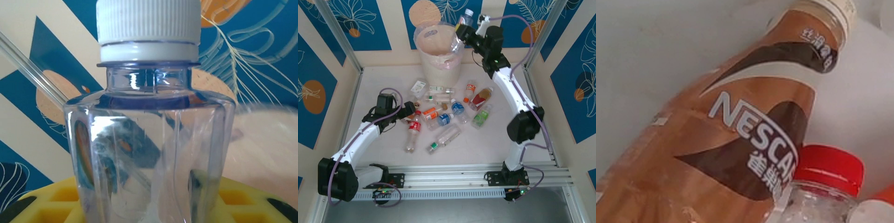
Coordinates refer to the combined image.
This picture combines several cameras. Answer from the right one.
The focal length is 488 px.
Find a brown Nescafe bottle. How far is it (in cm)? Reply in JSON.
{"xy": [712, 176], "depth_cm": 15.7}
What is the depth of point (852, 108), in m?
0.256
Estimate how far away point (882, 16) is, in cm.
26.0
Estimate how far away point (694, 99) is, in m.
0.172
